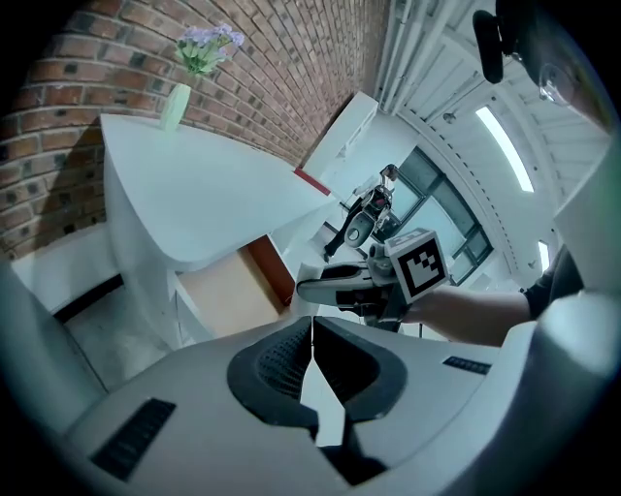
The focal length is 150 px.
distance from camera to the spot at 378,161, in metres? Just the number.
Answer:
2.503
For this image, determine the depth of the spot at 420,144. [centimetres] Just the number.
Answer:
231.2
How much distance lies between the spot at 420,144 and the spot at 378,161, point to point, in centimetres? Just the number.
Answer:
114.1
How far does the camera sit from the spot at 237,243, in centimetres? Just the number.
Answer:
13.9
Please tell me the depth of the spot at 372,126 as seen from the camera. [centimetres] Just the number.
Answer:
229.4
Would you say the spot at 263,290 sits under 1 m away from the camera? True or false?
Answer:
true
